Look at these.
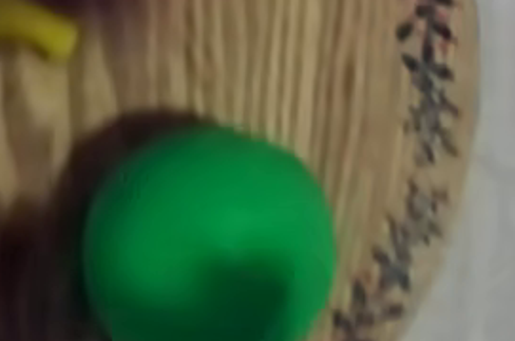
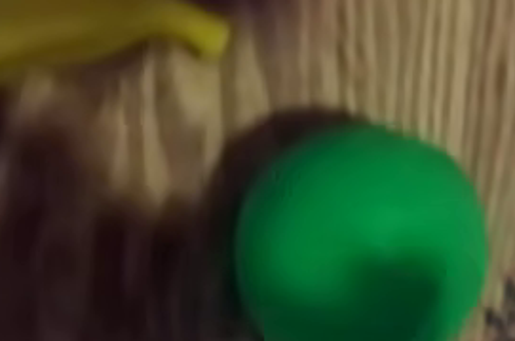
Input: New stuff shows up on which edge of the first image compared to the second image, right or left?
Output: right
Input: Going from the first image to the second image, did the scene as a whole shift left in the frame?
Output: no
